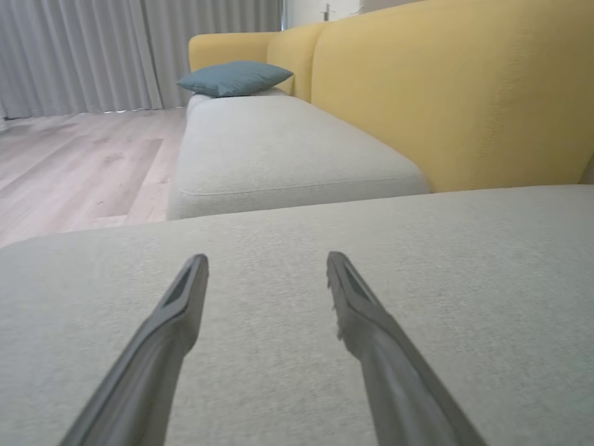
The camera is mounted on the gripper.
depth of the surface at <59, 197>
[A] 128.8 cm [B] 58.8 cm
A
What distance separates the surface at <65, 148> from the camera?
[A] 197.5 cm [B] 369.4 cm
A
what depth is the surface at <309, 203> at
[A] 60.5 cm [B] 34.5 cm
A
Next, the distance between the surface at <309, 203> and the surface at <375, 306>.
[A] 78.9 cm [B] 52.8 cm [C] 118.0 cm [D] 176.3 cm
B
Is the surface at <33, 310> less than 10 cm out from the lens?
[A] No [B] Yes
A
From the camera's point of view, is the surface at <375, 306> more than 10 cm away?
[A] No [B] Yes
A
